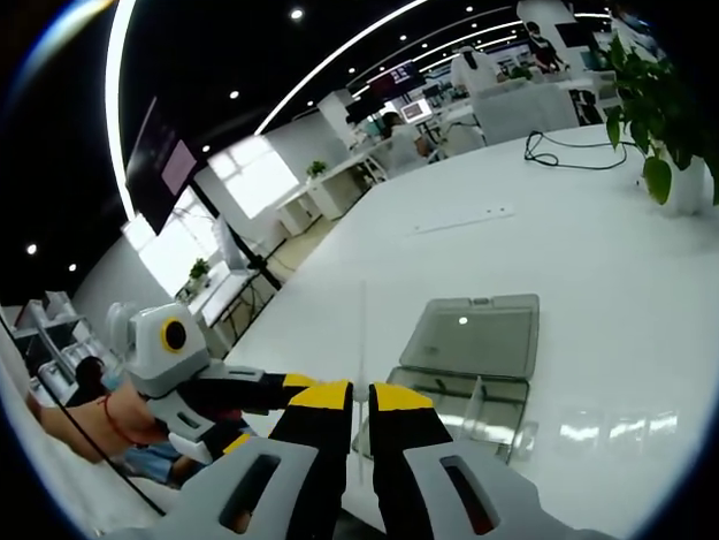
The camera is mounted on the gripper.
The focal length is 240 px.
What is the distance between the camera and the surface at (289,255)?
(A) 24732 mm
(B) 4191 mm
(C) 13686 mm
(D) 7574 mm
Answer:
B
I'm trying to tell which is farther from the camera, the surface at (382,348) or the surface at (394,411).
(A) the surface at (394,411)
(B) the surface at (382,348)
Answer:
B
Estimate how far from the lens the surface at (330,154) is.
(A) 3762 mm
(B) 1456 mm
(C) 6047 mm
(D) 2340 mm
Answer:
C
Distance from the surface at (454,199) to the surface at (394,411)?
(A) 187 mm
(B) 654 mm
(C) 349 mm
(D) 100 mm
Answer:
B
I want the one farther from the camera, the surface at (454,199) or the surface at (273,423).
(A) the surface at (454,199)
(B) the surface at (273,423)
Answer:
A
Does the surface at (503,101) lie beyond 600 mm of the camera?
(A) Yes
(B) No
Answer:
A
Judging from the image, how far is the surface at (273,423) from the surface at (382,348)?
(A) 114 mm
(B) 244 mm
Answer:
B
